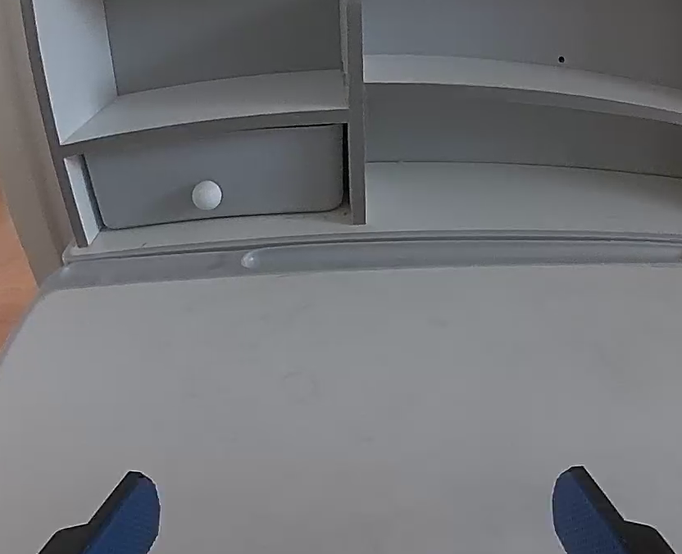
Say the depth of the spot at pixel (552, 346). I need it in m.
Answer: ~0.300 m
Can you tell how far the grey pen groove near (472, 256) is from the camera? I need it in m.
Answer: ~0.388 m
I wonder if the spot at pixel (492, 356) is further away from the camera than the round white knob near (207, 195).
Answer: No
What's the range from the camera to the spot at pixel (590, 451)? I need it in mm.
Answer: ~232 mm
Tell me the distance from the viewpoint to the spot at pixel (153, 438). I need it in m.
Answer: ~0.250 m
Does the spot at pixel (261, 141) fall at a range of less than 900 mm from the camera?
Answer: Yes
